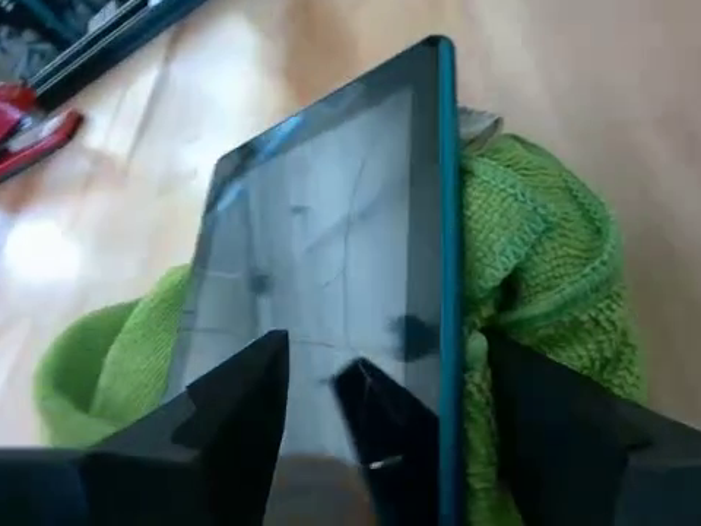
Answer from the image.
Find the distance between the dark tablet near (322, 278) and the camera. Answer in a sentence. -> I'd estimate 12.5 centimetres.
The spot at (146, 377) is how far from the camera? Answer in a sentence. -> It's about 17.0 centimetres away.
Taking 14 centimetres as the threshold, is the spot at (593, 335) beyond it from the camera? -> no
